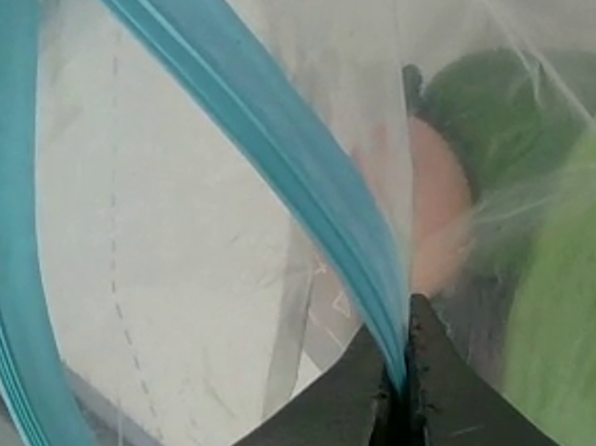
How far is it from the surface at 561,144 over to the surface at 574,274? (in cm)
5.5 centimeters
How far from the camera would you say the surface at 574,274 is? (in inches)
13.2 inches, roughly.
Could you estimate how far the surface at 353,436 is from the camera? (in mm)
The camera is 95 millimeters from the surface at 353,436.
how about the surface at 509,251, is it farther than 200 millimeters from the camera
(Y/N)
Y
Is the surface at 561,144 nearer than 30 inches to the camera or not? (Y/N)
Y
